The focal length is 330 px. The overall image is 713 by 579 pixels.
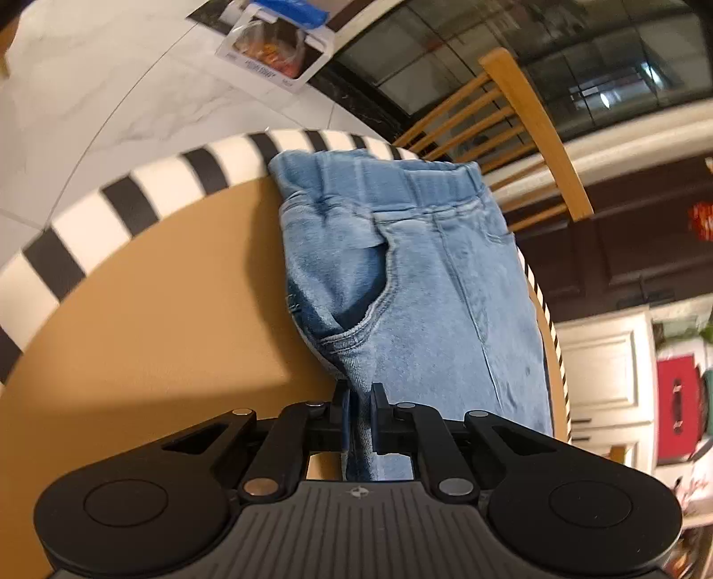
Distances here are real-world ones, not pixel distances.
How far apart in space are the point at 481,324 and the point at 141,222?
256 mm

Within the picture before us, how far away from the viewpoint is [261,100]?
3.570ft

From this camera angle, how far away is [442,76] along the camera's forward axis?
146.6 cm

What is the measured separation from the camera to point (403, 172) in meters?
0.226

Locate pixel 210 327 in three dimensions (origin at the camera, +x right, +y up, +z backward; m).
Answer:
(-0.066, -0.008, -0.136)

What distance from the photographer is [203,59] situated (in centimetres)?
92.1

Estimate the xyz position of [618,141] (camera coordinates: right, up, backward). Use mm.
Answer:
(1665, 1081, -1468)

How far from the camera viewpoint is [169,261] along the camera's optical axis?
0.127 metres

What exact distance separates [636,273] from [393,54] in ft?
5.843

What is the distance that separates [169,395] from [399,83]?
1.932m

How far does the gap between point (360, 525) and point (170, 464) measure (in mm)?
44

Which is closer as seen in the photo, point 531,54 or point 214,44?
point 214,44

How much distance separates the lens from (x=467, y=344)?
246 mm

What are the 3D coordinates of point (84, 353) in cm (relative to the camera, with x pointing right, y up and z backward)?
(-10.8, -1.7, -9.7)

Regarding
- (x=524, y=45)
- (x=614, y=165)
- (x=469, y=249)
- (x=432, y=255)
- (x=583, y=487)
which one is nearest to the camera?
(x=583, y=487)

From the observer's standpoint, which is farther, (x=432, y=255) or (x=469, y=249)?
(x=469, y=249)

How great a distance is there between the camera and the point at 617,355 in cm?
102.7

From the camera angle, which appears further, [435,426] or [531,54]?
[531,54]

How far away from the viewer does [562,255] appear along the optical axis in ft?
5.941

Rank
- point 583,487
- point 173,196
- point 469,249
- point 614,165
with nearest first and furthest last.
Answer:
point 583,487 → point 173,196 → point 469,249 → point 614,165

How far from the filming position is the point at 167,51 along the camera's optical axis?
2.663 feet

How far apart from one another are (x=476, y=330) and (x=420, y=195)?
4.62 inches

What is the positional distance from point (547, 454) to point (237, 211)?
160mm
